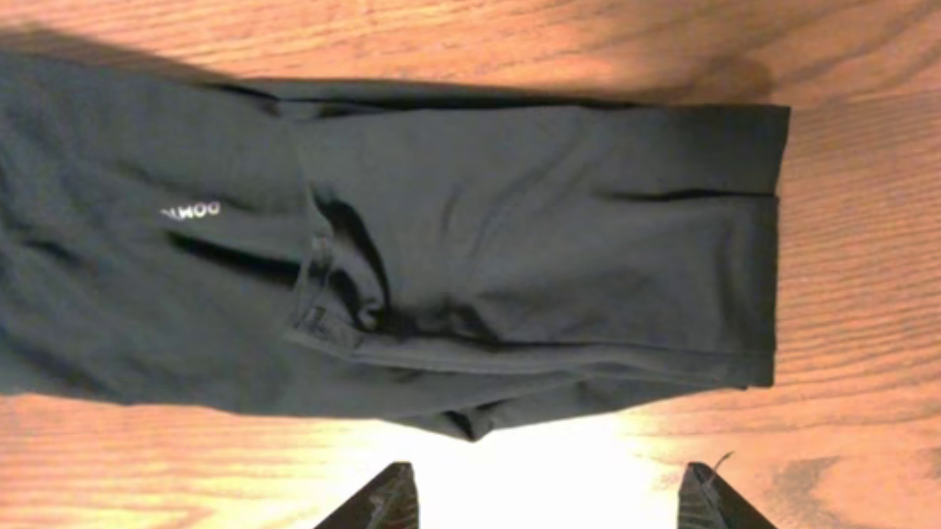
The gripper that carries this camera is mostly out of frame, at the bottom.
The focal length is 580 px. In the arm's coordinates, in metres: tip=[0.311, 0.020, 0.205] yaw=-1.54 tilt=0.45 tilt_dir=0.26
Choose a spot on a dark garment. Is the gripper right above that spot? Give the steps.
Dark garment: at (466, 262)
Spot straight below the gripper: (593, 366)
Error right in the picture ≈ -0.070 m
Error up in the picture ≈ 0.054 m
Picture right, in the arm's axes = (cos(yaw), sin(yaw)) = (cos(-1.54), sin(-1.54)) = (0.031, -1.000)
Picture up, in the arm's axes = (-sin(yaw), cos(yaw)) = (1.000, 0.031)
Move = error right * picture right + error up * picture up = -0.070 * (0.031, -1.000) + 0.054 * (1.000, 0.031) = (0.052, 0.072) m
New position = tip + move = (0.311, 0.020) + (0.052, 0.072) = (0.363, 0.092) m
Distance to move = sqrt(0.052^2 + 0.072^2) = 0.089 m
Lined up (within 0.02 m)? 0.089 >= 0.02, so no
